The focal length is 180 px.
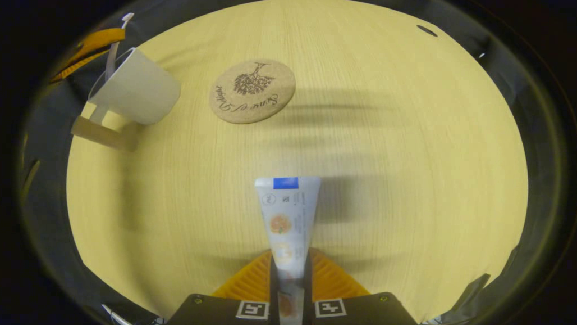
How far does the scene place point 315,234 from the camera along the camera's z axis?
0.449 feet

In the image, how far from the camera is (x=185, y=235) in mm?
147

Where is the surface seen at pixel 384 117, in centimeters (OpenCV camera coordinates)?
(9.1, -5.1, 15.1)

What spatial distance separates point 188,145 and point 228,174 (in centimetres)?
6.1

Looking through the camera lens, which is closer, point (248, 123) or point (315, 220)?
point (315, 220)

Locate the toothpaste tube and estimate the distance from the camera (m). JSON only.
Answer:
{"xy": [287, 214], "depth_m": 0.099}

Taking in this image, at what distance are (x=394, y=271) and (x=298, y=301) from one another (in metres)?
0.097

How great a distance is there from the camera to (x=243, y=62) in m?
0.183

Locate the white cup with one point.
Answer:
(138, 87)

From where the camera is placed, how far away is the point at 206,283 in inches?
5.28

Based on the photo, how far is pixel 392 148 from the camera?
144 millimetres

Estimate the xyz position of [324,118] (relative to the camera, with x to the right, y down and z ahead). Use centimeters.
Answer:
(3.2, -4.6, 15.7)

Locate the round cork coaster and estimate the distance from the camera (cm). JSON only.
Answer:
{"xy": [252, 91], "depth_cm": 16.8}

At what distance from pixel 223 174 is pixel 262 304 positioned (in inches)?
4.92

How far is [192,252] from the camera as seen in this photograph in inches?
5.63

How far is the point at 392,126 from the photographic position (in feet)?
0.487

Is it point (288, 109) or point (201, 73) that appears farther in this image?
point (201, 73)

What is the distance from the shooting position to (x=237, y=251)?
5.50 inches

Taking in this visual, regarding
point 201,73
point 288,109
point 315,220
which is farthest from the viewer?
point 201,73

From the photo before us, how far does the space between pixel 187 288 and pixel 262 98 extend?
0.825 feet
